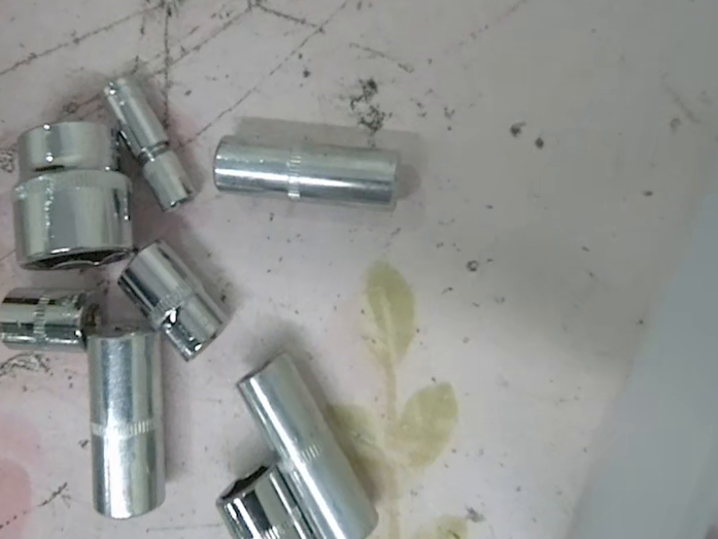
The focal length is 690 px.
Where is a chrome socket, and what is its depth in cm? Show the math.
Position in the image: (163, 284)
Endpoints: (132, 259), (213, 340)
Size in pixels = √((213 - 132)² + (340 - 259)²) = 115 px
Real size ≈ 2.9 cm
Depth = focal length × real size / size in pixels = 690 × 2.9 / 115 = 17.4 cm
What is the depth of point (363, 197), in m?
0.181
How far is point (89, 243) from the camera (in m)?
0.174
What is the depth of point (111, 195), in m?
0.179
